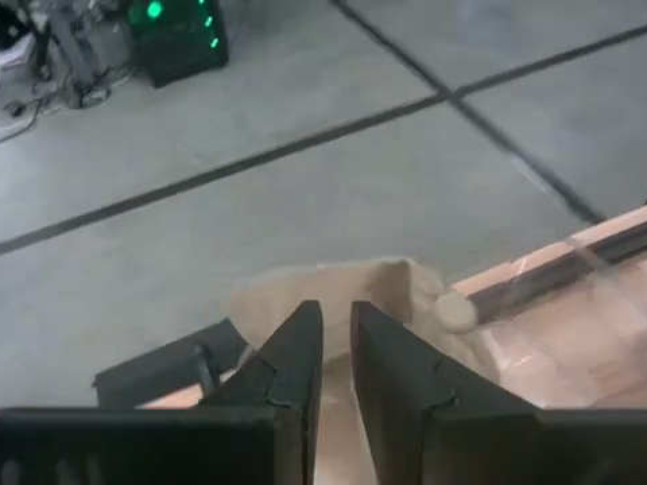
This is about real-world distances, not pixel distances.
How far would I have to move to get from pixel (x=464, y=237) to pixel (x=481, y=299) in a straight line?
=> 1.25 m
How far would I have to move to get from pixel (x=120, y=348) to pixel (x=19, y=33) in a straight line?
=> 2.52 m
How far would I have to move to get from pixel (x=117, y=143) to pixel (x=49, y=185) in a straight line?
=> 0.39 m
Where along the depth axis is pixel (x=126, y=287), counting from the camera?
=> 1.57 m
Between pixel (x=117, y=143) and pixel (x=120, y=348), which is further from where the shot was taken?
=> pixel (x=117, y=143)
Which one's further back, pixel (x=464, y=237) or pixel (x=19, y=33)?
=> pixel (x=19, y=33)
